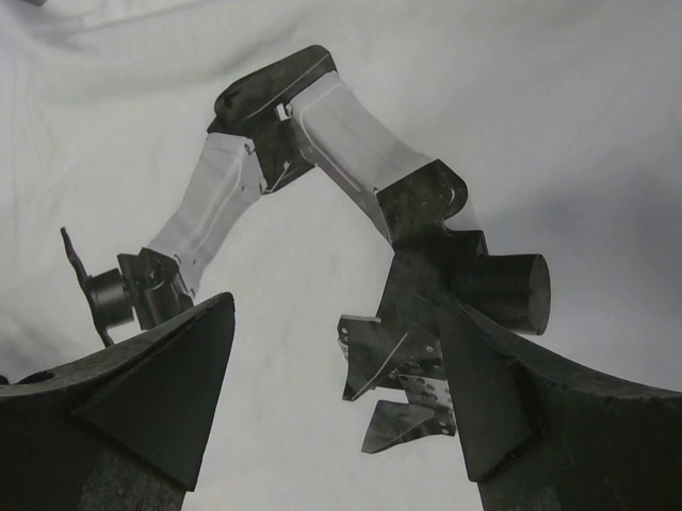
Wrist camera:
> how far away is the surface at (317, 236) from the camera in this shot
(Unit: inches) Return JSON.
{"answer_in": 8.8}
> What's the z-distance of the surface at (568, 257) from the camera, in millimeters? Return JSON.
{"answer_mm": 177}
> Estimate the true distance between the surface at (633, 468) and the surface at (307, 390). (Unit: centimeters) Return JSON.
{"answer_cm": 20.7}
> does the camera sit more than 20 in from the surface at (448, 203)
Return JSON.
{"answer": false}
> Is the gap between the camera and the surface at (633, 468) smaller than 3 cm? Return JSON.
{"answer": false}
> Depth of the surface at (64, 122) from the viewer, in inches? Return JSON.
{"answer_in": 11.3}
